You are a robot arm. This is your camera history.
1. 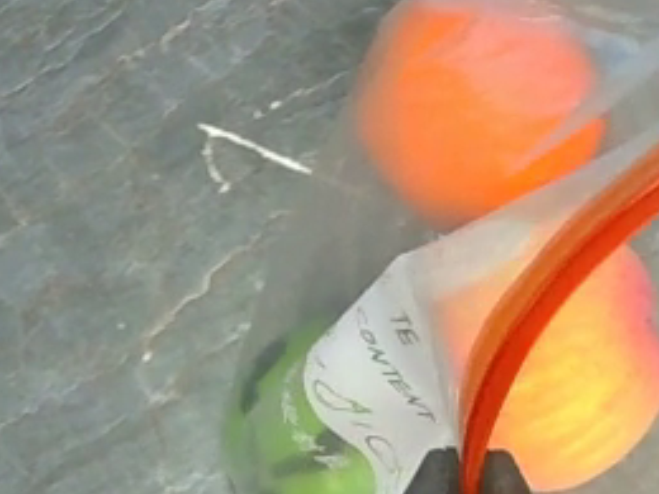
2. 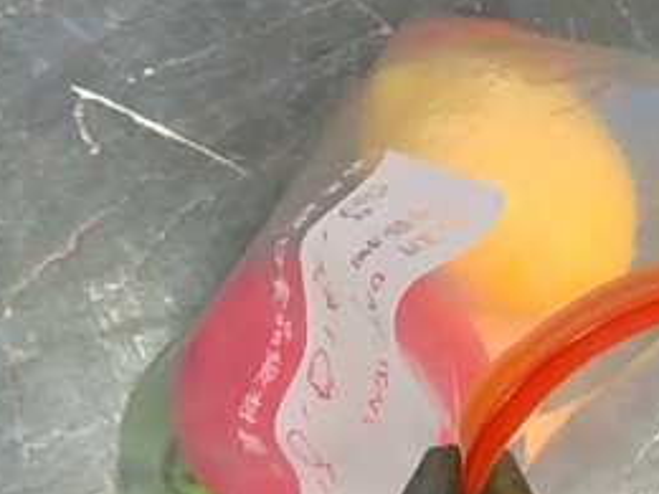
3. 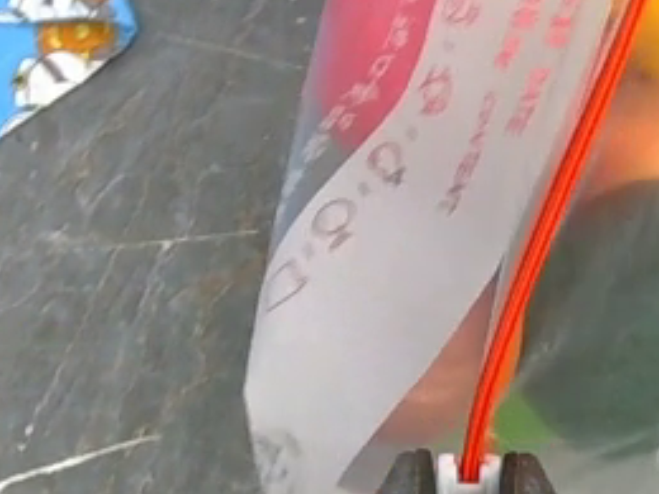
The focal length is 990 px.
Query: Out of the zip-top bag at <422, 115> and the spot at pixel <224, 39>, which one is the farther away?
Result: The spot at pixel <224, 39>.
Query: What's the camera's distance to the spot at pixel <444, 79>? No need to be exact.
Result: Around 193 mm.
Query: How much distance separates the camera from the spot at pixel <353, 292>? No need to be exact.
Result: Around 176 mm.
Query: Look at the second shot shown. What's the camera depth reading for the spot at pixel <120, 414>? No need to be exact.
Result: Around 390 mm.
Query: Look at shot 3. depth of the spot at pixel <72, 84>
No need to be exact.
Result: Around 427 mm.
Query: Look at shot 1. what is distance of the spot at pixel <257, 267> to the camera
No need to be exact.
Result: Around 370 mm.
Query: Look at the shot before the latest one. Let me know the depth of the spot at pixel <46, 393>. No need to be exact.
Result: Around 389 mm.
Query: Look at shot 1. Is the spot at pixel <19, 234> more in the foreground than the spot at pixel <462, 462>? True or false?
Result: False.
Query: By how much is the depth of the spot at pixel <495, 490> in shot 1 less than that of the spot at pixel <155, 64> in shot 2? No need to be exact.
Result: 265 mm.
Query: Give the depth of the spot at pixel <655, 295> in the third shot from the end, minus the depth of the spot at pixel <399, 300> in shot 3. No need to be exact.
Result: 179 mm.
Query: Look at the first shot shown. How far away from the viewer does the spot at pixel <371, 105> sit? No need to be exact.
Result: Around 361 mm.
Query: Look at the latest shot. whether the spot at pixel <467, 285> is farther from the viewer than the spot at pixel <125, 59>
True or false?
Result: False.
